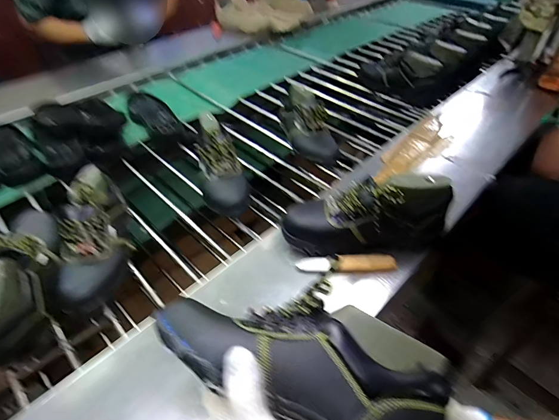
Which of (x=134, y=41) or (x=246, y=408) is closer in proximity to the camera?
(x=246, y=408)

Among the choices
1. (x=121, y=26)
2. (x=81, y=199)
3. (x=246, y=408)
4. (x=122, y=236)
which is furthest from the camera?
(x=121, y=26)

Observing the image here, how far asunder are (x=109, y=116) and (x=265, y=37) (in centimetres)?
79.5

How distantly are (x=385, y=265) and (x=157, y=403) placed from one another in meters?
0.39

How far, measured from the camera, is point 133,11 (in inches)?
51.18

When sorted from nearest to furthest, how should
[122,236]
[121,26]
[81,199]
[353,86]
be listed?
1. [81,199]
2. [122,236]
3. [353,86]
4. [121,26]

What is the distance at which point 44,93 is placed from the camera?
4.183 feet

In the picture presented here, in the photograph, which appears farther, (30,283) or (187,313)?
(30,283)

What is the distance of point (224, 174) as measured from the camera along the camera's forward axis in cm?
69.5

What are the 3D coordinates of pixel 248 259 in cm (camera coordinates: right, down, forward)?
(-5.1, 8.3, 56.9)

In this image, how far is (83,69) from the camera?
135.9 cm

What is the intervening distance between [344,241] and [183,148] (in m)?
0.52

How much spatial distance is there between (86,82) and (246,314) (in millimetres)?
1342

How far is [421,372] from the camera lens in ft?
0.96

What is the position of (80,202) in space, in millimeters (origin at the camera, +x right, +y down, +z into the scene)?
(-337, -13, 583)

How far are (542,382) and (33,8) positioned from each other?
7.189ft

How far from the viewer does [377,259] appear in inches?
22.30

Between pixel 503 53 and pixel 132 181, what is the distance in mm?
1382

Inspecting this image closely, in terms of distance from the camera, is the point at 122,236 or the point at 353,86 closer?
the point at 122,236

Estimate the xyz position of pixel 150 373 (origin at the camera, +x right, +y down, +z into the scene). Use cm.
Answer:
(-17.5, 22.2, 47.2)

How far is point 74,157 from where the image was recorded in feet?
2.73

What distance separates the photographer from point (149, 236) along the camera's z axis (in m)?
0.67

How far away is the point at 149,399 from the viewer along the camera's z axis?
1.467 ft
